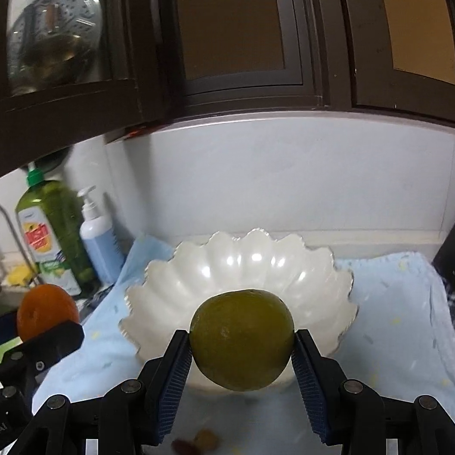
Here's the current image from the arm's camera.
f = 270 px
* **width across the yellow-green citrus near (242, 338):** 45 mm
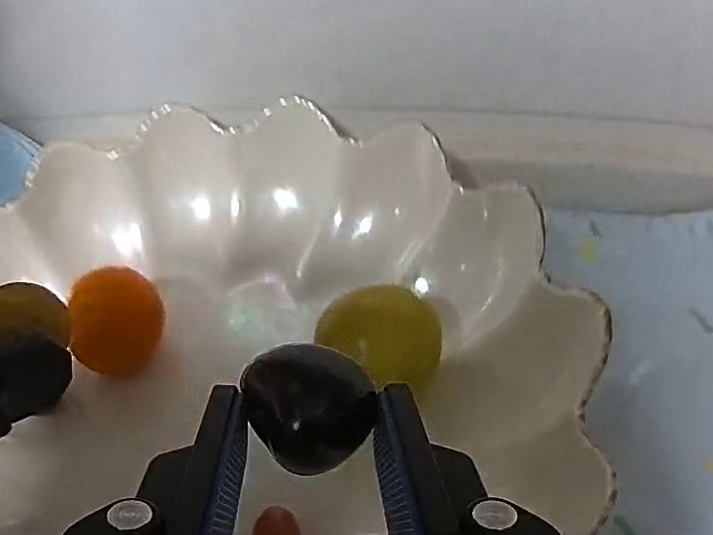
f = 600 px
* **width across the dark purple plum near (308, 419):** 28 mm
